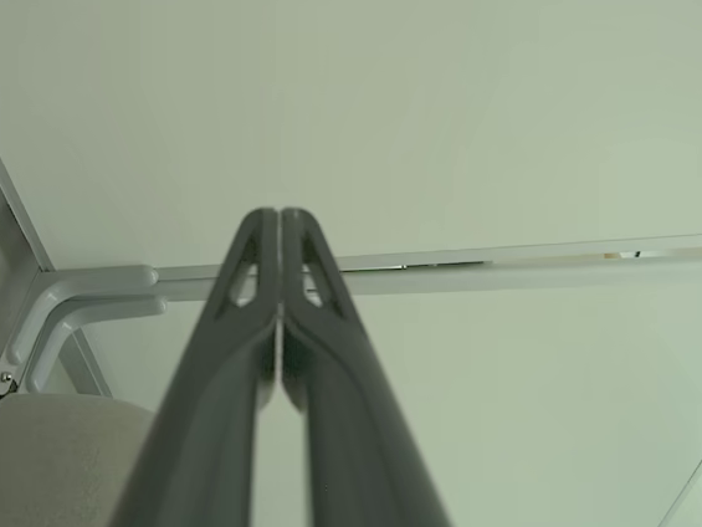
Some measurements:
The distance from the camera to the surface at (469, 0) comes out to 643 mm.
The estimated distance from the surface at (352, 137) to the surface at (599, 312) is 513 mm.
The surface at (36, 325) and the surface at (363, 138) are 533 mm apart.
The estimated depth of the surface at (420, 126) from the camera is 754 mm.
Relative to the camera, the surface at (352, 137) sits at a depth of 757 mm.
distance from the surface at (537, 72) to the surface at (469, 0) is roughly 126 mm
